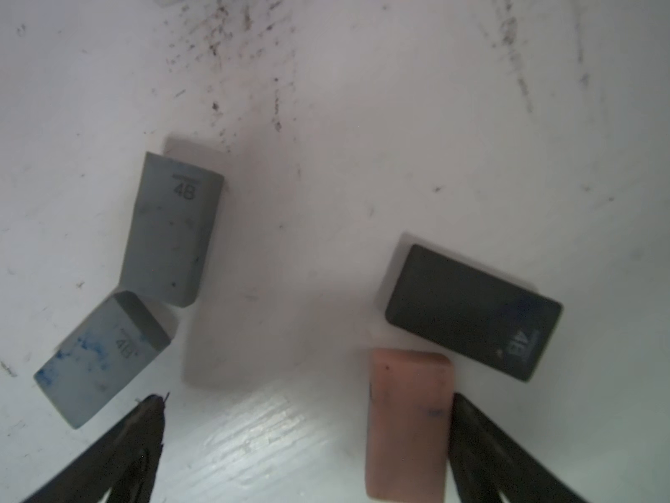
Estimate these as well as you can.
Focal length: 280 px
Vertical direction of the pink rubber eraser at <409, 422> from the black rectangular eraser at <474, 311> in the frame: down
The black rectangular eraser at <474, 311> is, relative to the gripper in this image, on the right.
Relative to the pink rubber eraser at <409, 422>, the gripper is on the left.
